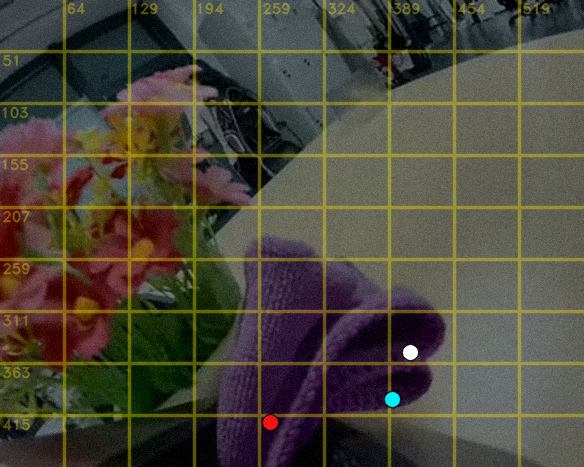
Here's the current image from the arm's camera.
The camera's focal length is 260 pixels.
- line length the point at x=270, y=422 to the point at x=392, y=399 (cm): 5.2
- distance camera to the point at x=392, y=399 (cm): 9.1
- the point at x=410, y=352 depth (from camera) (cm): 8.7
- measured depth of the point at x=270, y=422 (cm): 7.2
